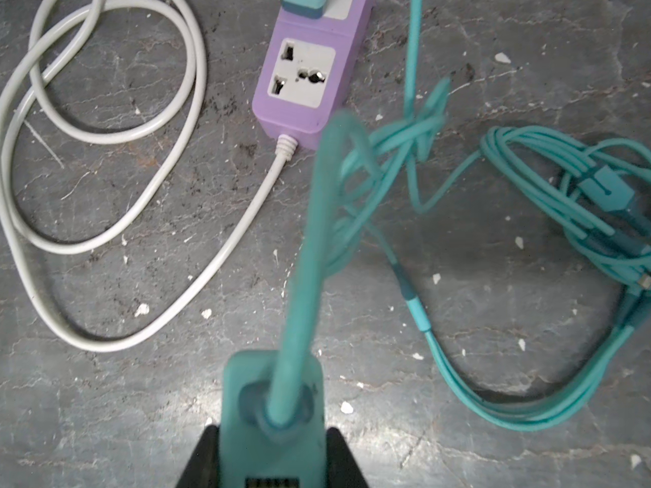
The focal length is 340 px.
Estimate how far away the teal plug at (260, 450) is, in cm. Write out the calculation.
Actual size ≈ 2.5 cm
Edges: (218, 450), (325, 450)
Size in pixels = 325 - 218 = 107 px
Depth = focal length * actual size / size in pixels = 340 * 2.5 / 107 = 7.9 cm
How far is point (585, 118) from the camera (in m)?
0.196
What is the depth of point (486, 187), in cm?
20.7
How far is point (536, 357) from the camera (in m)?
0.199
